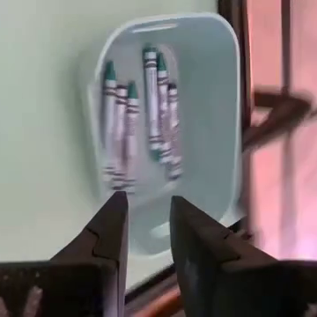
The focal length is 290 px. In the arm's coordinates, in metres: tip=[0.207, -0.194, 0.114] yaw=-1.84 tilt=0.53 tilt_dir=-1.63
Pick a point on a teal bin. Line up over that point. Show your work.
Teal bin: at (165, 123)
Spot straight below the gripper: (68, 155)
Offset right in the picture ≈ 0.093 m
Offset up in the picture ≈ 0.014 m
Picture right, in the arm's axes = (cos(yaw), sin(yaw)) = (cos(-1.84), sin(-1.84)) = (-0.266, -0.964)
Picture up, in the arm's axes = (-sin(yaw), cos(yaw)) = (0.964, -0.266)
Move = offset right * picture right + offset up * picture up = 0.093 * (-0.266, -0.964) + 0.014 * (0.964, -0.266) = (-0.011, -0.093) m
Target = tip + move = (0.207, -0.194) + (-0.011, -0.093) = (0.196, -0.287) m
Length of the move = sqrt((-0.011)^2 + (-0.093)^2) = 0.094 m
Lined up already (within 0.02 m)? 0.094 >= 0.02, so no
